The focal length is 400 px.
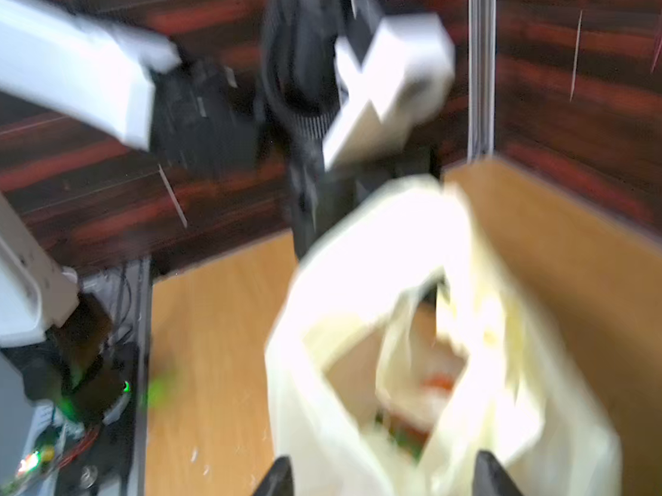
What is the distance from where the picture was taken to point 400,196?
0.191 meters

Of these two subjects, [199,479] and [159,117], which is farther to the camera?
[199,479]

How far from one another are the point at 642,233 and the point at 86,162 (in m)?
0.877

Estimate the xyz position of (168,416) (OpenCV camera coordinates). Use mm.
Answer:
(-189, 188, 506)

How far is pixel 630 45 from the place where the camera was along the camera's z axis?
1.630 feet

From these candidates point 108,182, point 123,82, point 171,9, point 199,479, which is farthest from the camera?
point 108,182

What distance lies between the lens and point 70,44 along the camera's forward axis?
27.0 centimetres

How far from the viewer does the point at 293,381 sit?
0.664ft

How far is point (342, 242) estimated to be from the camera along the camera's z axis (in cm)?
20.8

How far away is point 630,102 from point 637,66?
47 mm

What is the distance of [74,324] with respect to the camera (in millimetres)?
449

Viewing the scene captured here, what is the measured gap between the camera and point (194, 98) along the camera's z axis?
0.279m

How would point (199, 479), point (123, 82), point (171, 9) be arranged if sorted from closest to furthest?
point (123, 82), point (199, 479), point (171, 9)

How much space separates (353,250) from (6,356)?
40.8 centimetres

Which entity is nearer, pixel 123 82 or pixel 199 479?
pixel 123 82

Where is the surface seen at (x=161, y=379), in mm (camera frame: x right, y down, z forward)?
(-216, 161, 555)

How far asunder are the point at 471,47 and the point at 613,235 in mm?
452

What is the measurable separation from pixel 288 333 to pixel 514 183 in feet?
2.180

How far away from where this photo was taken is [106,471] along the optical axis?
46.1 centimetres

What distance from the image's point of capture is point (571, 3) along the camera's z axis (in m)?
0.564

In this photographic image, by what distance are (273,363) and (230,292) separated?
47.2 centimetres

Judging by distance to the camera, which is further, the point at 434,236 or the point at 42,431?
the point at 42,431

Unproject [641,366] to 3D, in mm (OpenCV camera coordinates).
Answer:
(337, 121, 397)
